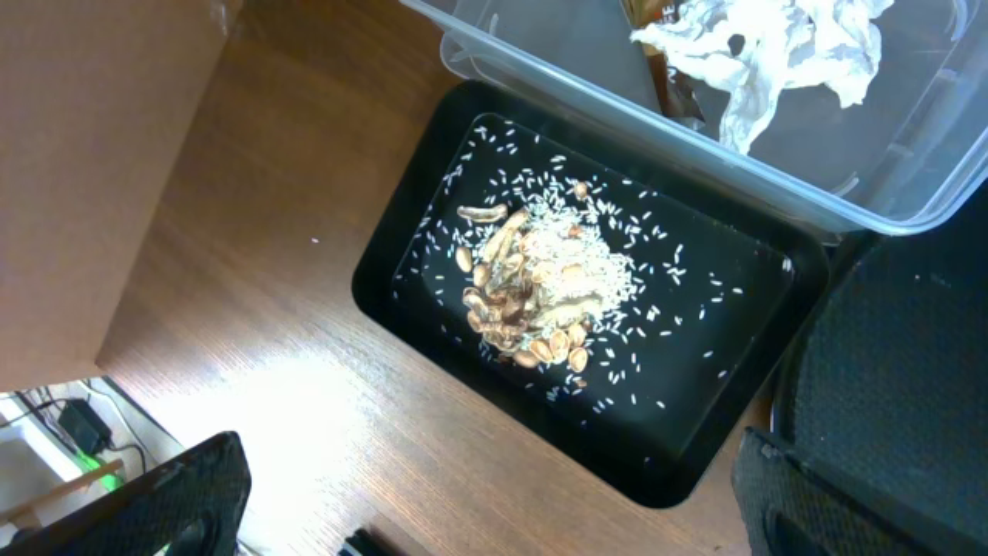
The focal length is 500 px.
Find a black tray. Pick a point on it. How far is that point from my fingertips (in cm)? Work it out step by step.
Where the fingertips would meet: at (490, 457), depth ≈ 9.5 cm
Black tray: at (646, 442), depth ≈ 34.1 cm
Forward = object depth − fingertip depth = 34.1 − 9.5 = 24.6 cm
Right of the fingertips ≈ 10.4 cm
Down from the fingertips ≈ 7.7 cm
Straight-line distance = √(forward² + right² + down²) = √(24.6² + 10.4² + 7.7²) = 27.8 cm
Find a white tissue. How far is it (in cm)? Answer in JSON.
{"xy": [811, 37], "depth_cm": 27.9}
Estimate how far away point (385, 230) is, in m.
0.384
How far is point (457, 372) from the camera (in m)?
0.376
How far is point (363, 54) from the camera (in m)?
0.430
